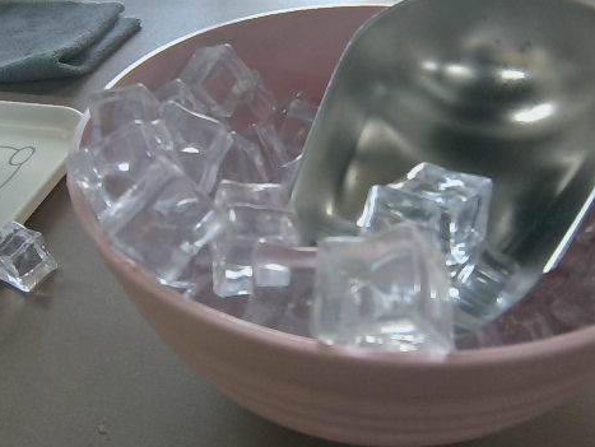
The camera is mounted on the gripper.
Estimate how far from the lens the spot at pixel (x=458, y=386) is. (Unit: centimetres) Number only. 12
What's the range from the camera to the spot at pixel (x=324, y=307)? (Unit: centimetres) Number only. 14
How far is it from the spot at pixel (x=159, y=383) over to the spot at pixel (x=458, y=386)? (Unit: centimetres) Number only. 15
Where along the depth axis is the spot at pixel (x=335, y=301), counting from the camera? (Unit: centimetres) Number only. 14
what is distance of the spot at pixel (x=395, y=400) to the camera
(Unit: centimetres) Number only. 13
